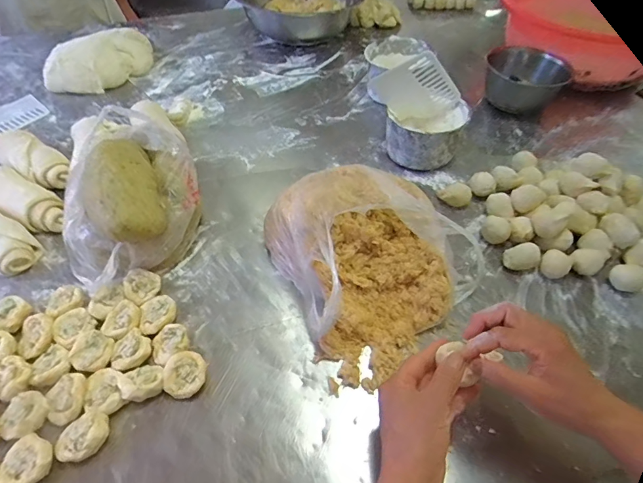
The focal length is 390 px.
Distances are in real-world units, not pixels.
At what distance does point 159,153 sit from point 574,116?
78.4 centimetres

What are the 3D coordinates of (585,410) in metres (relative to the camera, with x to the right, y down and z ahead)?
(0.228, 0.146, 0.338)

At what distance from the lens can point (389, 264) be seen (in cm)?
53.4

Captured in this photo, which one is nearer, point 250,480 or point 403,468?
point 403,468

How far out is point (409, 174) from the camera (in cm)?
71.4

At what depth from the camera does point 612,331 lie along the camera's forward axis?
0.513 m

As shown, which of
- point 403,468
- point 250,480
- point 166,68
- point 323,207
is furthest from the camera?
point 166,68

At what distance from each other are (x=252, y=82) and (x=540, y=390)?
0.872 m

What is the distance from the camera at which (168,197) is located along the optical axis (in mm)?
564

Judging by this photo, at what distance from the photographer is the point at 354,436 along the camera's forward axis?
442mm

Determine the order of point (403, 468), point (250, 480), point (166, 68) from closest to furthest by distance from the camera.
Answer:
1. point (403, 468)
2. point (250, 480)
3. point (166, 68)

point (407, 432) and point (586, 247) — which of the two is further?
point (586, 247)

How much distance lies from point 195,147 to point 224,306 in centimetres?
37.3

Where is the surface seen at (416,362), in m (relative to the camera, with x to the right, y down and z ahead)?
(0.099, 0.126, 0.408)

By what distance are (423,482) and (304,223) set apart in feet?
1.016

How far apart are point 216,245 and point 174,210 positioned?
0.295 ft

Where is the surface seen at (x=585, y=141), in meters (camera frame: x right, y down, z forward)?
(0.503, -0.191, 0.746)

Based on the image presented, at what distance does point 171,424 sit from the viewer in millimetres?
450

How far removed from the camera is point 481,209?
0.664 metres

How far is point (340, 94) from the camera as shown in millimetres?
901

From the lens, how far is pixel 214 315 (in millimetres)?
545

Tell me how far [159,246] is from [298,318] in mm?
224

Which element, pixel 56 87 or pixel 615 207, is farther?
pixel 56 87
